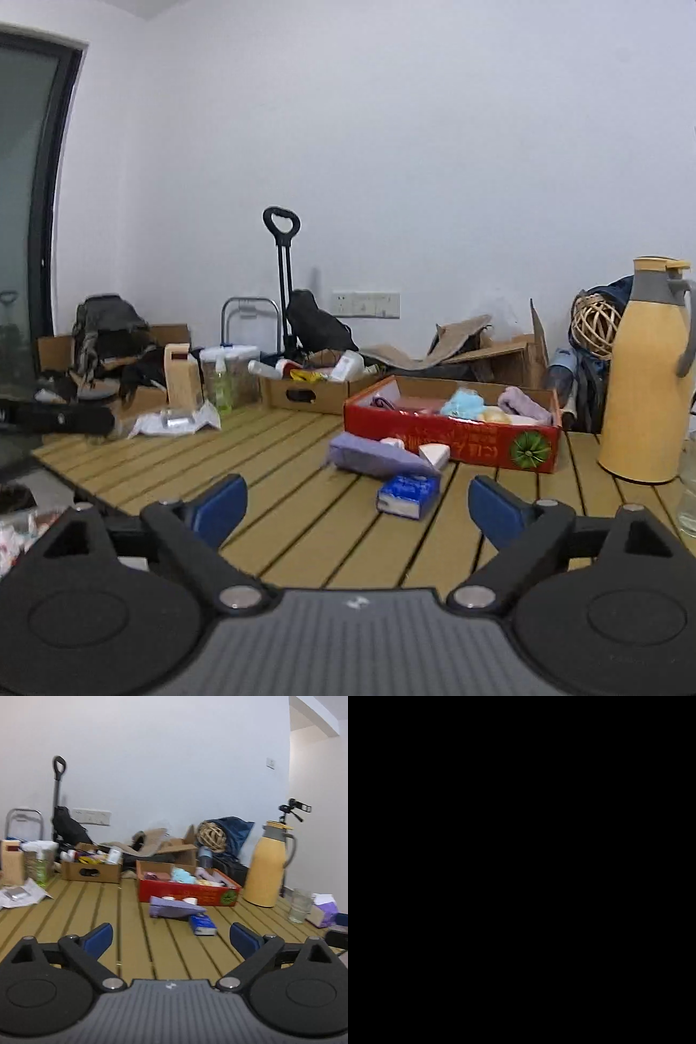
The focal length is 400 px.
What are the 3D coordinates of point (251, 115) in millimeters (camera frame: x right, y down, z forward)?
(-424, -1024, 1489)

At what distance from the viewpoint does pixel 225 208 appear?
1.594 metres

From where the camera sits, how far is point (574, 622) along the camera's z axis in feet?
0.128

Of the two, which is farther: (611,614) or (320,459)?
(320,459)

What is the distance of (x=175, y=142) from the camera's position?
1663 mm

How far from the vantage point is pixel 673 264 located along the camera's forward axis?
0.388 m

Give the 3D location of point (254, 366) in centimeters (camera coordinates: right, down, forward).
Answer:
(-19.2, 3.7, 79.4)

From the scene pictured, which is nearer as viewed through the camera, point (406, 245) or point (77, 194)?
point (406, 245)

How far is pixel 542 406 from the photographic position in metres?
0.680

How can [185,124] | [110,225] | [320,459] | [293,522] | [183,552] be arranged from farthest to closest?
[110,225] > [185,124] > [320,459] > [293,522] > [183,552]

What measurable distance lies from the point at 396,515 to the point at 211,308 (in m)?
1.473

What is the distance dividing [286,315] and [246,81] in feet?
3.859

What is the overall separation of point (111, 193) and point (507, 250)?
2016 mm

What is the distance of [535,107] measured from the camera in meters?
1.072

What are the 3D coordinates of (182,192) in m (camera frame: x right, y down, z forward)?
(-0.783, -0.749, 1.674)

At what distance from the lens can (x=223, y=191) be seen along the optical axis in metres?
1.586

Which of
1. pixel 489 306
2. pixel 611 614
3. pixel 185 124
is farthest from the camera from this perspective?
pixel 185 124

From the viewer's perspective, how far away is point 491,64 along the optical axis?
109.8cm

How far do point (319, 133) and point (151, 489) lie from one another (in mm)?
1387

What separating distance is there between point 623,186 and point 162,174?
6.509 feet

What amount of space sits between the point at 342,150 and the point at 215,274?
2.450 ft

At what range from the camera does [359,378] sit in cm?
81.7

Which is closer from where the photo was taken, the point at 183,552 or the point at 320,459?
the point at 183,552
